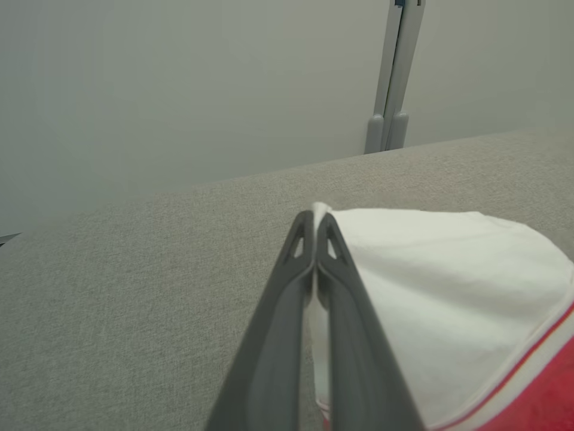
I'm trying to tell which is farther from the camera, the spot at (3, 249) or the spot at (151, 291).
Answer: The spot at (3, 249).
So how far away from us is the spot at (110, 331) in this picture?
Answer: Approx. 21.7 cm.
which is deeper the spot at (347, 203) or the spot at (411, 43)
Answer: The spot at (411, 43).
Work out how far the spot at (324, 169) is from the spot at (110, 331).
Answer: Approx. 26.0 cm.
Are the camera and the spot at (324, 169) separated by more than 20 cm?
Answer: Yes.
